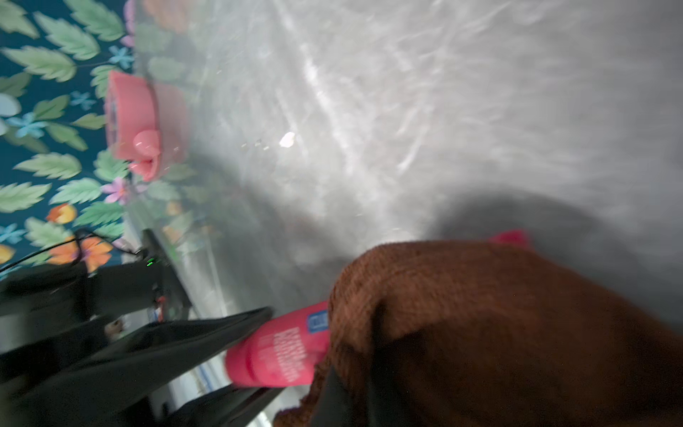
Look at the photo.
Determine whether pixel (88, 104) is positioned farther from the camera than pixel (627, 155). yes
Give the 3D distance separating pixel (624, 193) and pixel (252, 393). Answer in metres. 0.186
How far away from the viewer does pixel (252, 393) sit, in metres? 0.142
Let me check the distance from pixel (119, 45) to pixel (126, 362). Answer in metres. 0.624
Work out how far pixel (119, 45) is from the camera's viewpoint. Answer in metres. 0.471
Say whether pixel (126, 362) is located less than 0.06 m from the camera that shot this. no
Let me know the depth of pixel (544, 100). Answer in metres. 0.074
